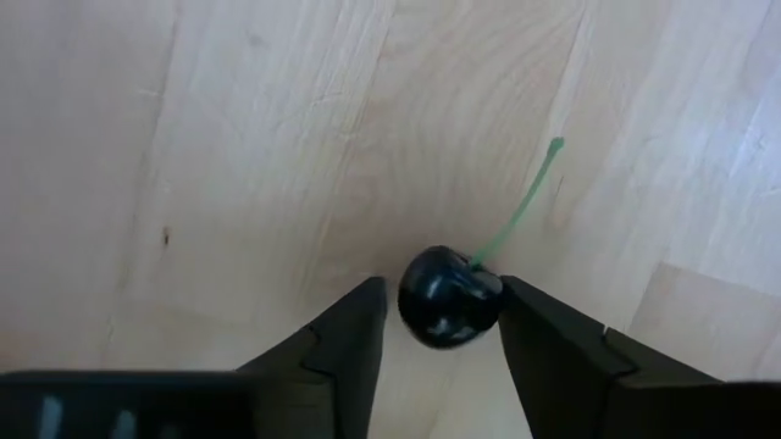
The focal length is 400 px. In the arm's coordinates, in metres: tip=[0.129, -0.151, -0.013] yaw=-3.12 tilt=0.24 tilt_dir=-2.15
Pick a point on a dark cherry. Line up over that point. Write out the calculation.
Dark cherry: at (448, 292)
Where the gripper would land: (430, 292)
Error right in the image ≈ 0.005 m
Error up in the image ≈ 0.001 m
Image right, in the arm's axes = (cos(yaw), sin(yaw)) = (cos(-3.12), sin(-3.12)) = (-1.000, -0.022)
Image up, in the arm's axes = (-sin(yaw), cos(yaw)) = (0.022, -1.000)
Move = error right * image right + error up * image up = 0.005 * (-1.000, -0.022) + 0.001 * (0.022, -1.000) = (-0.005, -0.001) m
New position = tip + move = (0.129, -0.151) + (-0.005, -0.001) = (0.124, -0.152) m
Distance to move = sqrt((-0.005)^2 + (-0.001)^2) = 0.005 m
Lined up before the move (within 0.02 m)? 0.005 < 0.02, so yes
